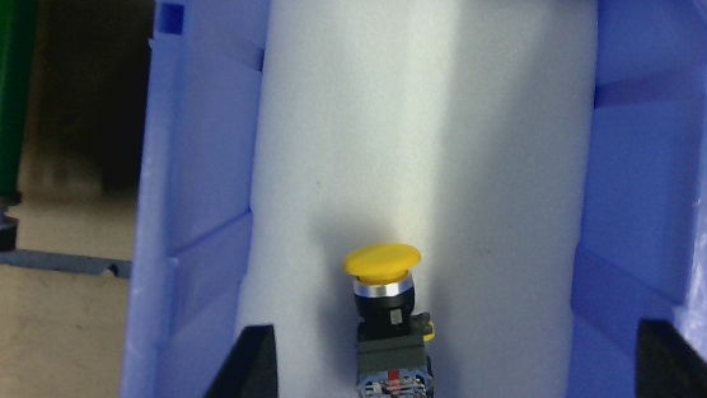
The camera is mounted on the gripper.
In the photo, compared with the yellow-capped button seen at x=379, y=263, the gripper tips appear lower.
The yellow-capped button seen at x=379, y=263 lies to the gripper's left.
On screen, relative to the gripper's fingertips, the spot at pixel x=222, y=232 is higher.
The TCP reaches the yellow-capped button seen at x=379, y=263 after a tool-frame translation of 0.027 m to the left, 0.023 m down and 0.121 m forward.
